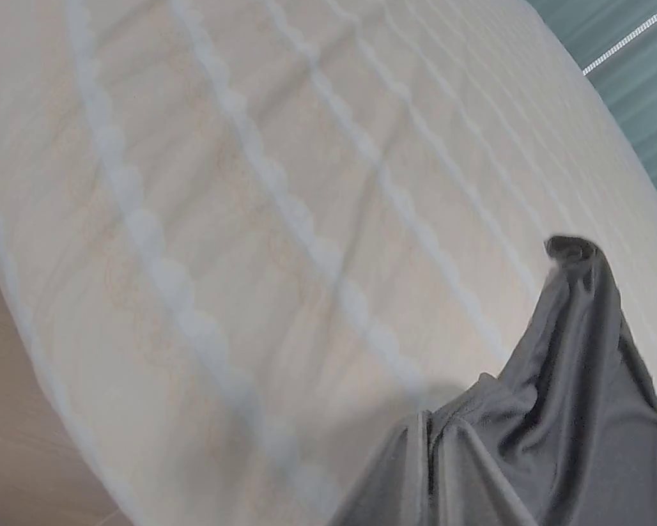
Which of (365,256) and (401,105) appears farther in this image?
(401,105)

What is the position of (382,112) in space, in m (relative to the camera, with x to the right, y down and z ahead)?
(0.038, -0.120, 0.248)

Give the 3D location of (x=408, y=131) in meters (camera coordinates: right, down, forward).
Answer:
(0.061, -0.107, 0.253)

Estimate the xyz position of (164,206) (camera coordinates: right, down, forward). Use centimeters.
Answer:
(-8.2, -2.6, 16.3)

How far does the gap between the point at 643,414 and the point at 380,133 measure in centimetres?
42.8

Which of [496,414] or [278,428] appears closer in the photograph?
[278,428]

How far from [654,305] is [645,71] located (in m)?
1.263

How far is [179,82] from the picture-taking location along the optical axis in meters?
0.186

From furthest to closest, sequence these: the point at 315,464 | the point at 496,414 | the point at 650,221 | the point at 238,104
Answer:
the point at 650,221 > the point at 238,104 > the point at 496,414 > the point at 315,464

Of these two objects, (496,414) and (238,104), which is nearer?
(496,414)

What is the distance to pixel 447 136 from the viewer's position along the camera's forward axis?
0.900 feet

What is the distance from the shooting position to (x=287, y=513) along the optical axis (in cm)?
13.4

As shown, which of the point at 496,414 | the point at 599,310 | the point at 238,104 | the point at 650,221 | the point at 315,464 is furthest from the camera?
the point at 650,221

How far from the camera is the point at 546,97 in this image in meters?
0.467

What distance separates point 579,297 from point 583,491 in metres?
0.168

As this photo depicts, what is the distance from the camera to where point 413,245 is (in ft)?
0.702

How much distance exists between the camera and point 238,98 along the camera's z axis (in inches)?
7.83

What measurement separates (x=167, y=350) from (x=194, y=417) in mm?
31

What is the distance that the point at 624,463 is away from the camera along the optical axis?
215 millimetres

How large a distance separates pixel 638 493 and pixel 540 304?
0.863 feet

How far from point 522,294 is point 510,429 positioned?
11.3 centimetres

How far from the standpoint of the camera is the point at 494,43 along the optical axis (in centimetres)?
44.9

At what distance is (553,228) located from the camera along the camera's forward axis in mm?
300
